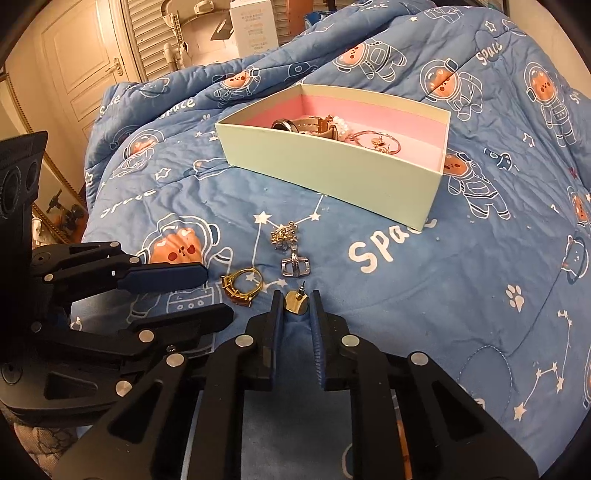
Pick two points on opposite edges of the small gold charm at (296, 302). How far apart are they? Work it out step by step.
Real span ≈ 1.4 cm
Edge pixels: (293, 290), (300, 315)
Apparent span = √((300 − 293)² + (315 − 290)²) = 26 px
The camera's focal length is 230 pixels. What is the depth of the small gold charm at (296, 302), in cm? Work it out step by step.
Depth = focal length × real span / apparent span = 230 × 1.4 / 26 = 12.4 cm
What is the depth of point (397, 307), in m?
0.11
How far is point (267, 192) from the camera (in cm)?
18.6
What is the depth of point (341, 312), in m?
0.12
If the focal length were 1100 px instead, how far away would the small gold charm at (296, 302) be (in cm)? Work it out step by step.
Depth = focal length × real span / apparent span = 1100 × 1.4 / 26 = 59.2 cm
